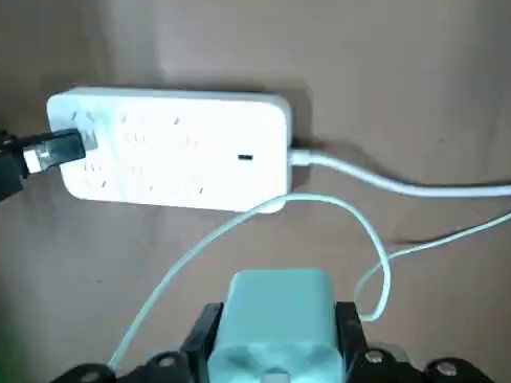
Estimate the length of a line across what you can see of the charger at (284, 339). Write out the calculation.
Physical size: about 3.8 cm
Edges: (215, 342), (337, 337)
Apparent size = sqrt((337 - 215)^2 + (342 - 337)^2) = 122 px
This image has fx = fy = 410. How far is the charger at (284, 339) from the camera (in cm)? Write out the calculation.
Distance from the camera = focal length * physical size / apparent size = 410 * 3.8 / 122 = 12.8 cm
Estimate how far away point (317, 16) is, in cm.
28.3
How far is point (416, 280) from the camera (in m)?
0.362
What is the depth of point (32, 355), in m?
0.455
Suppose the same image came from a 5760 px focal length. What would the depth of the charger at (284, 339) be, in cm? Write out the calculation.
Distance from the camera = focal length * physical size / apparent size = 5760 * 3.8 / 122 = 179.4 cm
